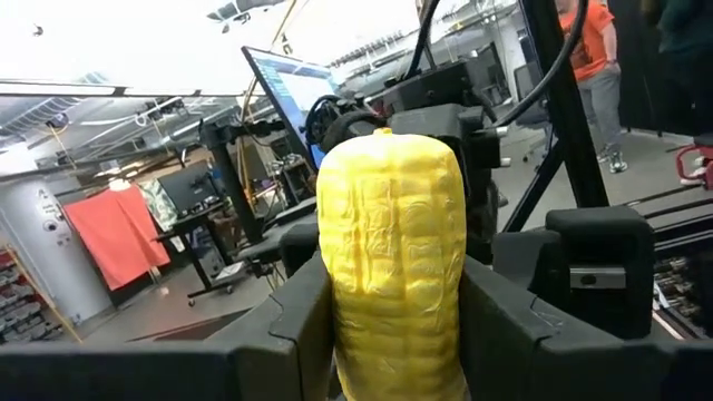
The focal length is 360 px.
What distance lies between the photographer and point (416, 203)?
8.0 cm

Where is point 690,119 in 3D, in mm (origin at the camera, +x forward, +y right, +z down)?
(2638, 2441, -622)

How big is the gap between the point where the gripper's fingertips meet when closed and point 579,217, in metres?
0.104

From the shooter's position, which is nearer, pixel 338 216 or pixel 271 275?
pixel 338 216

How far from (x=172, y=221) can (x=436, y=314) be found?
14.273 feet

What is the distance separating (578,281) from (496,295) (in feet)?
0.374

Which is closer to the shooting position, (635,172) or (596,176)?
(596,176)

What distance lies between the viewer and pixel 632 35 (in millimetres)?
2842

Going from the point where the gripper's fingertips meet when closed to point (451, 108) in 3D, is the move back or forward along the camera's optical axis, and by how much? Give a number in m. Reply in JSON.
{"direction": "forward", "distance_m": 0.079}

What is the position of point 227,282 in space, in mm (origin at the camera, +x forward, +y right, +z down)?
(4314, -1581, 941)

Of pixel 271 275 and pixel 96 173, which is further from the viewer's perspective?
pixel 96 173

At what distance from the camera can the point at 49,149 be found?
198.72 inches

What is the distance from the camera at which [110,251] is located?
16.916 ft

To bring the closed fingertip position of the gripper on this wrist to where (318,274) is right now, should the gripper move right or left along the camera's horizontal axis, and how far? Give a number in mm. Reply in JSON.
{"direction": "left", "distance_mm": 20}

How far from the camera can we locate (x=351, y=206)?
83 mm

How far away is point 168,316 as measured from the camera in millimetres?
4084

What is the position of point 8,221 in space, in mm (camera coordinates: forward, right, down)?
(4717, -4638, 227)

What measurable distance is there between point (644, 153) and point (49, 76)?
227.39 inches

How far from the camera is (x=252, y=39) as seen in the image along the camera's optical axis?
4715 mm

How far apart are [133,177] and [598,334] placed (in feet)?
21.275

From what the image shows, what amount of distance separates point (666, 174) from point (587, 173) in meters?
2.942

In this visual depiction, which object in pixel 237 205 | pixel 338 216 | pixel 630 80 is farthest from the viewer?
pixel 630 80

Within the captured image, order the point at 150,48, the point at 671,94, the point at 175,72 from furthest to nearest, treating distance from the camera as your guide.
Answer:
1. the point at 175,72
2. the point at 150,48
3. the point at 671,94

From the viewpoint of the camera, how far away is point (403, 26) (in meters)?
5.029

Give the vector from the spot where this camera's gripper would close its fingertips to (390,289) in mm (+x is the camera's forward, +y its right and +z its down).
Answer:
(-26, -3, 1)

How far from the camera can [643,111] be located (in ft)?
10.017

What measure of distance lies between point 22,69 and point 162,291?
10.296 feet
